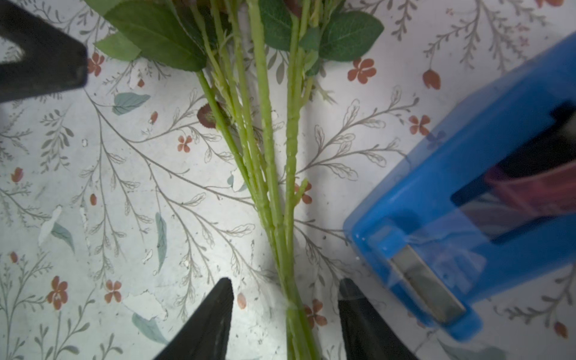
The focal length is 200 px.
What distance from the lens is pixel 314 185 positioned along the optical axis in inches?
4.75

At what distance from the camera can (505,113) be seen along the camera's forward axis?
7.0 centimetres

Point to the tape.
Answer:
(436, 199)

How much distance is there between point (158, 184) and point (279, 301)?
10.8cm

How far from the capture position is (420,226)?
8.4cm

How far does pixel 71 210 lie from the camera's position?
0.492 ft

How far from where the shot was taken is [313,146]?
0.406 feet

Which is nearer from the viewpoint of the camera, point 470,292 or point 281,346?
point 470,292

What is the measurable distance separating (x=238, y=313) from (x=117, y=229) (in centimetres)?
10.1

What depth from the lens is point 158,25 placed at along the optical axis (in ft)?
0.37

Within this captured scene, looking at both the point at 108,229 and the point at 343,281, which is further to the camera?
the point at 108,229

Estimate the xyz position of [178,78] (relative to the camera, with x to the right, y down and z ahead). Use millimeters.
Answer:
(-79, -67, 148)

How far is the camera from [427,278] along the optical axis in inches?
2.72

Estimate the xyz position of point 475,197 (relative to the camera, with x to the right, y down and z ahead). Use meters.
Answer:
(0.073, 0.008, 0.077)

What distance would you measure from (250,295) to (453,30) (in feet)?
0.62

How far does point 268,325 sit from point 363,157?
0.10 metres

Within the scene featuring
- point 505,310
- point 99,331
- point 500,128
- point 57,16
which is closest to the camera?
point 500,128

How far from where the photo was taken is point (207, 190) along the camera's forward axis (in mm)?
132
